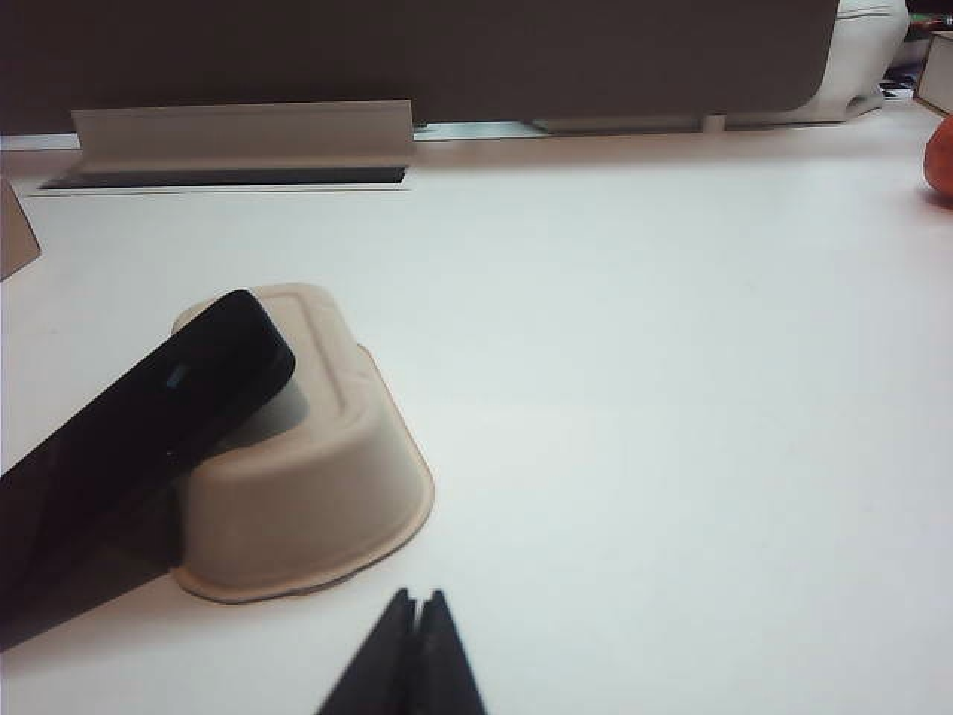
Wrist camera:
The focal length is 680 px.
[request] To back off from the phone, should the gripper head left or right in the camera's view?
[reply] right
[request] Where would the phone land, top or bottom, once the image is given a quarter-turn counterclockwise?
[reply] bottom
